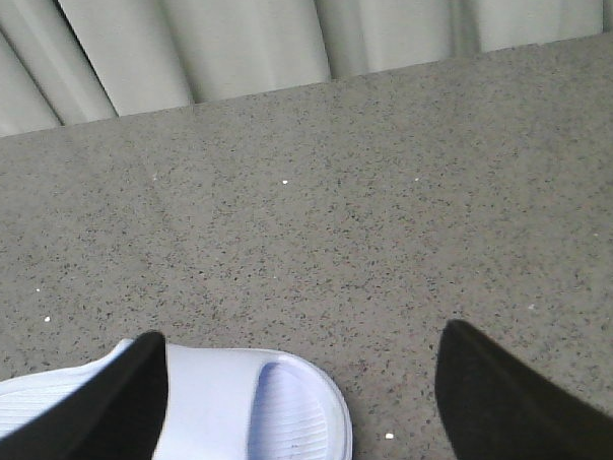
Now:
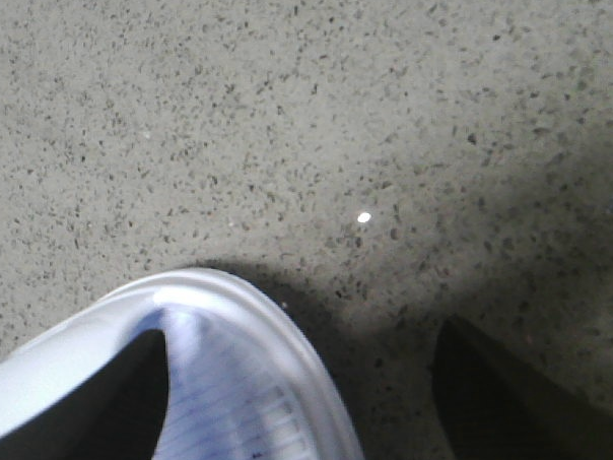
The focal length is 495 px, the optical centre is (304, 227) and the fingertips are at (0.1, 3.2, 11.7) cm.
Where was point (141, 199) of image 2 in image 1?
[260, 309]
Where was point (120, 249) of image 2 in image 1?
[238, 328]
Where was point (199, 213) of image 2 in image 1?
[289, 327]
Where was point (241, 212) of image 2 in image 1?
[311, 335]
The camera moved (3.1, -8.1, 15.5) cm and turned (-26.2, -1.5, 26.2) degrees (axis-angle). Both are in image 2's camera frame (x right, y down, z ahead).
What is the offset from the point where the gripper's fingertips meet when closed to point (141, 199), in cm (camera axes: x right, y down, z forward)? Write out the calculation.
In image 1: (260, 309)
Lens distortion: small
Without the rotation = (260, 309) rotated by (26.2, 1.5, -26.2) degrees = (261, 94)
Disparity in x = 261 - 141 = 120 px
Pixels from centre = 261 - 304 = -43 px
Depth = (focal length * move right - pixels from centre * move ahead) / disparity = (495 * 3.1 - (-43) * 15.5) / 120 = (1534.5 - (-666.5)) / 120 = 2201 / 120 = 18.3 cm
Right of the camera = (x - centre x) * depth / focal length = (141 - 304) * 18.3 / 495 = -6.0 cm
Down from the camera = (y - centre y) * depth / focal length = (199 - 227) * 18.3 / 495 = -1.0 cm
From the fingertips = (right, down, depth) - fingertips = (-6.0, -1.0, 18.3) - (0.1, 3.2, 11.7) = (-6.1, -4.2, 6.6) cm
Between the fingers? no
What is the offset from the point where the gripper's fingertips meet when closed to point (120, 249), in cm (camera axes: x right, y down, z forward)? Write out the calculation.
In image 1: (238, 328)
Lens distortion: small
Without the rotation = (238, 328) rotated by (26.2, 1.5, -26.2) degrees = (250, 122)
Disparity in x = 250 - 120 = 130 px
Pixels from centre = 250 - 304 = -54 px
Depth = (focal length * move right - pixels from centre * move ahead) / disparity = (495 * 3.1 - (-54) * 15.5) / 130 = (1534.5 - (-837)) / 130 = 2371.5 / 130 = 18.2 cm
Right of the camera = (x - centre x) * depth / focal length = (120 - 304) * 18.2 / 495 = -6.8 cm
Down from the camera = (y - centre y) * depth / focal length = (249 - 227) * 18.2 / 495 = 0.8 cm
From the fingertips = (right, down, depth) - fingertips = (-6.8, 0.8, 18.2) - (0.1, 3.2, 11.7) = (-6.9, -2.4, 6.5) cm
Between the fingers? no
